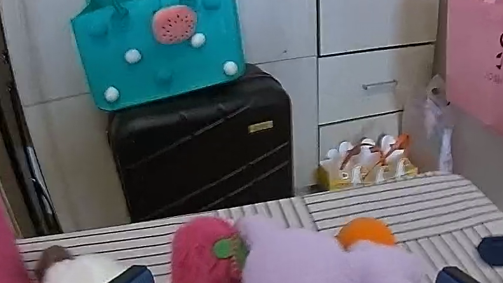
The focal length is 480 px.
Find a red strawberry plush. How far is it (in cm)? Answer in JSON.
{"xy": [203, 272], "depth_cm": 25.2}
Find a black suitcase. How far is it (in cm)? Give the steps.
Position in the image: (203, 151)
Opposite edges: (114, 161), (291, 125)
Size in the image = sqrt((291 - 114)^2 + (161 - 125)^2) = 181 px
Real size ≈ 33.2 cm
Distance = focal length * real size / size in the image = 480 * 33.2 / 181 = 88.0 cm
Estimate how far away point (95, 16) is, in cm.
69.7
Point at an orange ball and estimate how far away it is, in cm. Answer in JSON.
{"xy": [365, 232], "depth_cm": 28.4}
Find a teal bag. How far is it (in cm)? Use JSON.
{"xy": [162, 37], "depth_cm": 74.8}
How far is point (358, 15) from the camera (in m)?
1.06
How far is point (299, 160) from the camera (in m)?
1.20
